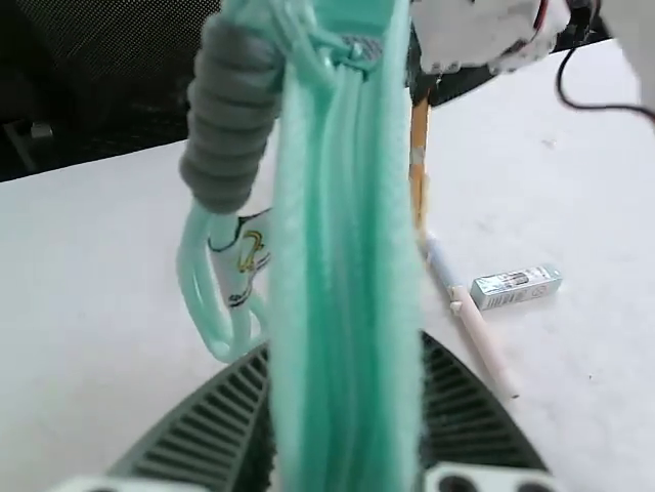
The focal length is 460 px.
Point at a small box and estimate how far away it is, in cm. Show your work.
Location: (514, 285)
Endpoints: (472, 296), (560, 275)
Apparent size = sqrt((560 - 472)**2 + (296 - 275)**2) = 90 px
Actual size ~ 6.0 cm
Distance = focal length * actual size / apparent size = 460 * 6.0 / 90 = 30.7 cm
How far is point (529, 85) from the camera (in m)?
0.55
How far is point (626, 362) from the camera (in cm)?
27.7
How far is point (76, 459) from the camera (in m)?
0.24
